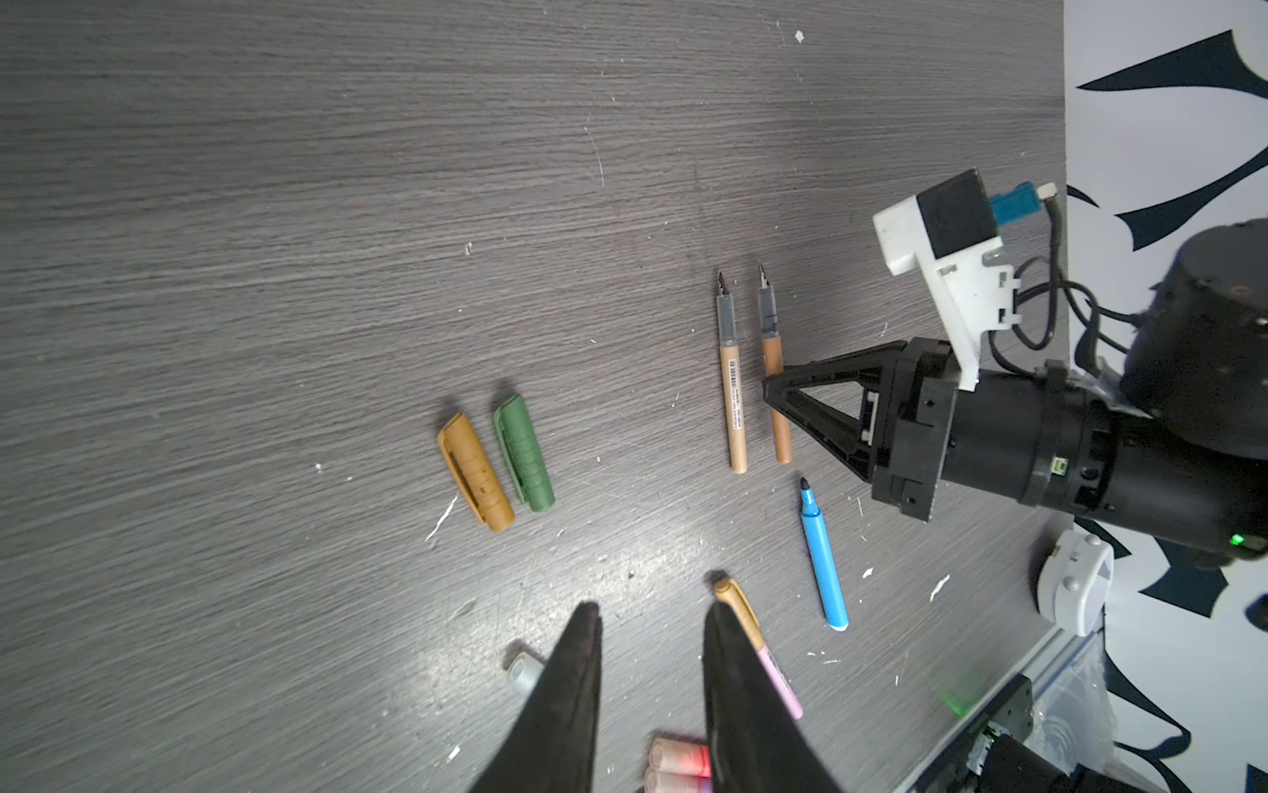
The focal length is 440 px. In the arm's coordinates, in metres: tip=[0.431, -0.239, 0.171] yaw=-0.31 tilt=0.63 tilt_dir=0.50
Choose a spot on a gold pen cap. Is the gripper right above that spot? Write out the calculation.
Gold pen cap: pixel (459, 444)
Where the gripper would land: (512, 479)
Gap right in the image ≈ -0.025 m
Gap up in the image ≈ 0.020 m
Image right, in the arm's axes = (cos(yaw), sin(yaw)) = (cos(-0.31), sin(-0.31)) = (0.952, -0.305)
Image up, in the arm's axes = (-sin(yaw), cos(yaw)) = (0.305, 0.952)
Move = gap right × image right + gap up × image up = -0.025 × (0.952, -0.305) + 0.020 × (0.305, 0.952) = (-0.018, 0.027) m
Target = tip + move = (0.431, -0.239) + (-0.018, 0.027) = (0.413, -0.212) m
Length of the move = √((-0.018)² + 0.027²) = 0.032 m
Lined up (within 0.02 m)? 0.032 ≥ 0.02, so no
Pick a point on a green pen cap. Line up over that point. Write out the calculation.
Green pen cap: pixel (512, 425)
Where the gripper would land: (512, 479)
Gap right in the image ≈ -0.001 m
Gap up in the image ≈ 0.027 m
Image right, in the arm's axes = (cos(yaw), sin(yaw)) = (cos(-0.31), sin(-0.31)) = (0.952, -0.305)
Image up, in the arm's axes = (-sin(yaw), cos(yaw)) = (0.305, 0.952)
Move = gap right × image right + gap up × image up = -0.001 × (0.952, -0.305) + 0.027 × (0.305, 0.952) = (0.007, 0.026) m
Target = tip + move = (0.431, -0.239) + (0.007, 0.026) = (0.438, -0.213) m
Length of the move = √(0.007² + 0.026²) = 0.027 m
Lined up to begin with (within 0.02 m)? 0.027 ≥ 0.02, so no
